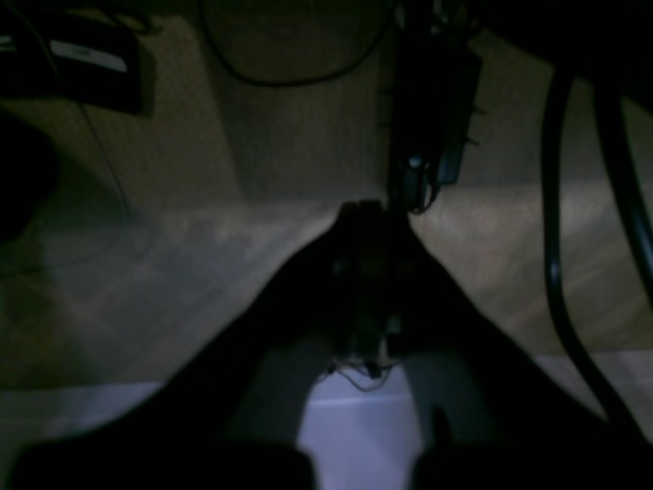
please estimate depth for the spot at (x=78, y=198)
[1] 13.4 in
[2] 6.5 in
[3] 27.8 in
3
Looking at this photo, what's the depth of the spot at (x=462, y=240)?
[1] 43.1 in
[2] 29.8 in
2
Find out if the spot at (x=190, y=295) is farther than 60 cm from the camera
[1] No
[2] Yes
2
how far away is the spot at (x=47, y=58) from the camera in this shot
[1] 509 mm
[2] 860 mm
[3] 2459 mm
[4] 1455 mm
1
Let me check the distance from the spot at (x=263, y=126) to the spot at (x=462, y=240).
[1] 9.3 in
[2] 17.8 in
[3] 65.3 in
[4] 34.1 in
2
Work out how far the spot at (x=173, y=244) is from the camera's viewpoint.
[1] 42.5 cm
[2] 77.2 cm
2
